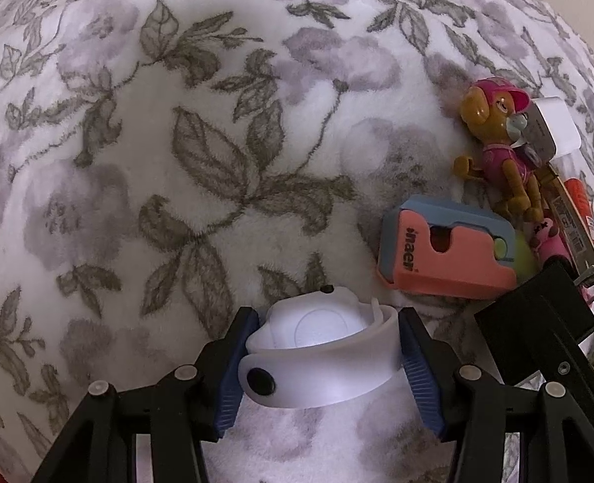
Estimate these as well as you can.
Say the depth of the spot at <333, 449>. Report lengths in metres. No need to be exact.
0.12m
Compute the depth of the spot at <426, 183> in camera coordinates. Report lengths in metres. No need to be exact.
0.14m
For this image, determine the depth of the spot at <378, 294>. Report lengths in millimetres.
130mm
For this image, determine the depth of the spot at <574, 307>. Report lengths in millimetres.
99mm
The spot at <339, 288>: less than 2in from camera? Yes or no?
no
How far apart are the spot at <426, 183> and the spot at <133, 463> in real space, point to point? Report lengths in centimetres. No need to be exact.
16cm
